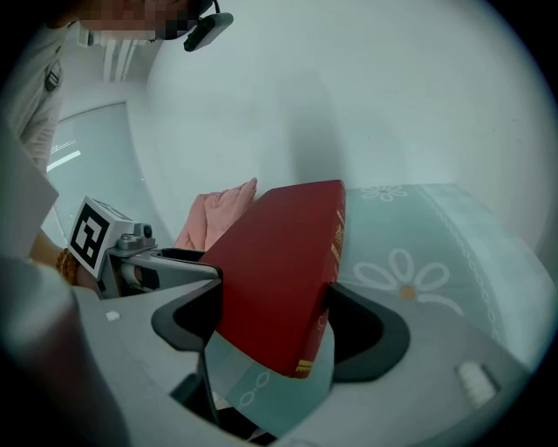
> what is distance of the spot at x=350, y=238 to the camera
245 mm
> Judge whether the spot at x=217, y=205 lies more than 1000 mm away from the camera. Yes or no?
No
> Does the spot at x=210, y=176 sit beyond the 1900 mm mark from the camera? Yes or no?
No
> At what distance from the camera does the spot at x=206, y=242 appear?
789 mm
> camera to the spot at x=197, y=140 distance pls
739 mm
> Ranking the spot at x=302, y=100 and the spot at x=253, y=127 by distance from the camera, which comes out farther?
The spot at x=253, y=127
